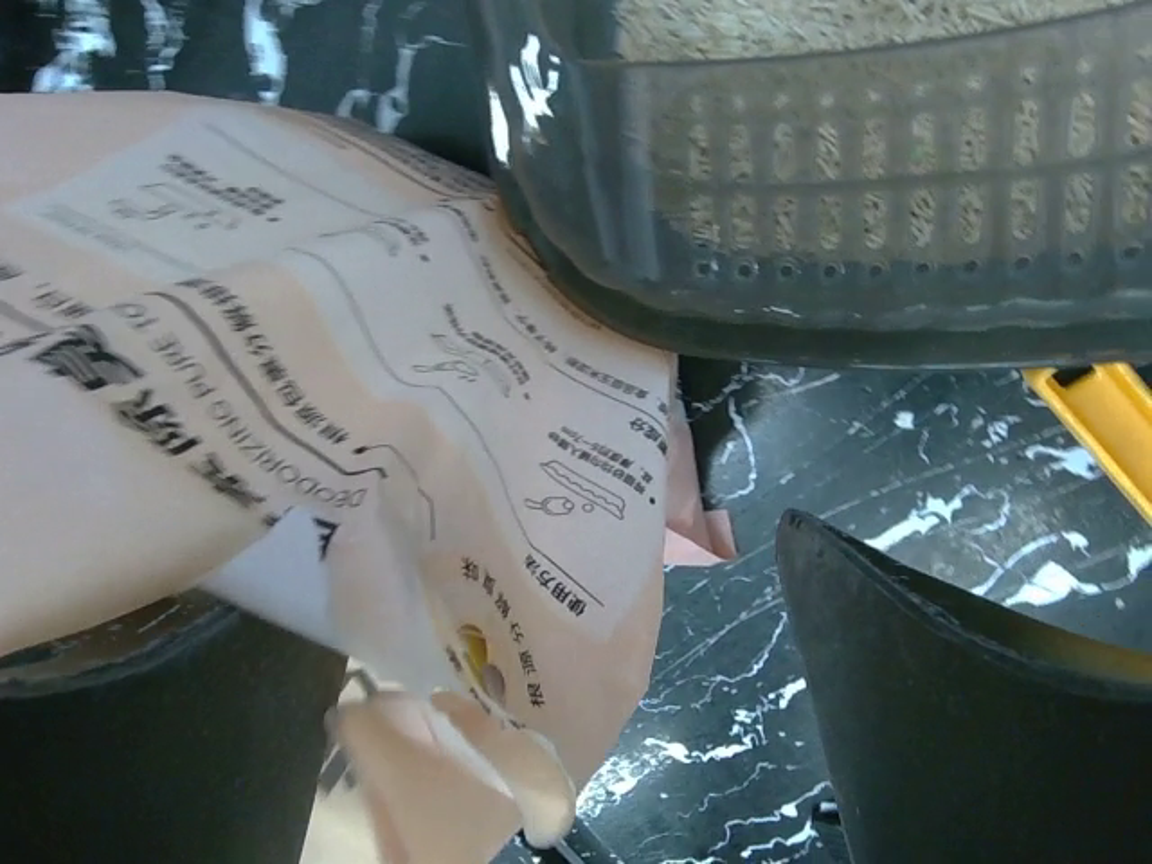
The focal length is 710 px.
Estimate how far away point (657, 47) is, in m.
0.22
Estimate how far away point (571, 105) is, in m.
0.17
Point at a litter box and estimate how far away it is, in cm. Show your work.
Position in the image: (681, 198)
Endpoints: (809, 364), (810, 56)
Span in the image = sqrt((810 - 809)^2 + (364 - 56)^2) = 308 px
Physical span: about 7.2 cm
Distance = focal length * physical span / span in the image = 710 * 7.2 / 308 = 16.6 cm
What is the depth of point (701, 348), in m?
0.19
